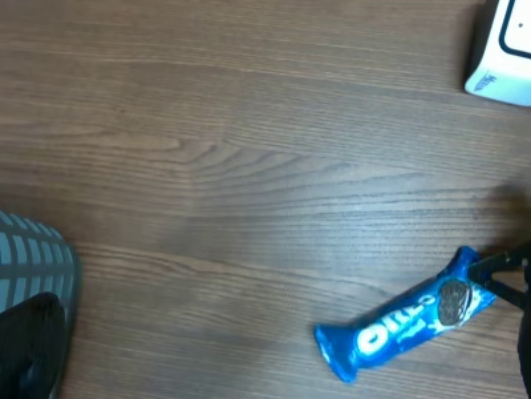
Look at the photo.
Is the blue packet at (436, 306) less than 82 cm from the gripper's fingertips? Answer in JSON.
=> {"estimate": true}
